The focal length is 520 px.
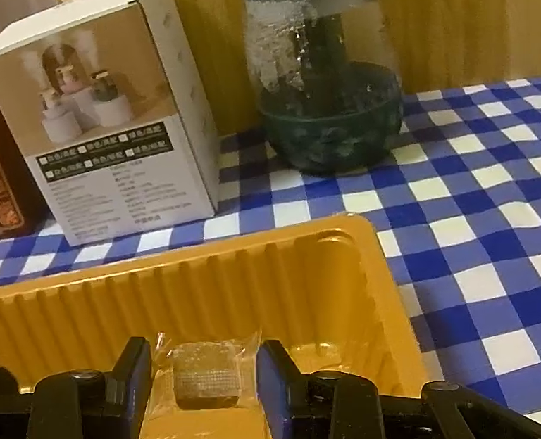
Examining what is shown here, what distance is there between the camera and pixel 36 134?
37.4 cm

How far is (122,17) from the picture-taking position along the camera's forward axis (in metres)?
0.329

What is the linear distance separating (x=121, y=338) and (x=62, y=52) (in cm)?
20.2

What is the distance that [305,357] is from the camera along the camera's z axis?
28.7cm

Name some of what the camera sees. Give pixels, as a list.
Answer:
- clear-wrapped brown snack [203, 376]

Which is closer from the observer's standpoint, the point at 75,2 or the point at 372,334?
the point at 372,334

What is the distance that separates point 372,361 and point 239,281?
0.287ft

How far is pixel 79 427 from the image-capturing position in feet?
0.237

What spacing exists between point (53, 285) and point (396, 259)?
0.217 m

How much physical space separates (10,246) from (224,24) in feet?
0.959

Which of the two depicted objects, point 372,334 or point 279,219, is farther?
point 279,219

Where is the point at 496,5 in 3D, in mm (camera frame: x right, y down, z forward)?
(244, -224, 489)

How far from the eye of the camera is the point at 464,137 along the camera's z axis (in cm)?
45.4

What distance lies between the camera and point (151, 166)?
1.299ft

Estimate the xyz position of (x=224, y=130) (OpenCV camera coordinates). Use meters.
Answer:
(-0.046, -0.091, 0.533)

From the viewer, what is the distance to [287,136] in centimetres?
42.5

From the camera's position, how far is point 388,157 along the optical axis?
45.0 centimetres

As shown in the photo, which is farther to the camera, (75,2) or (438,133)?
(438,133)
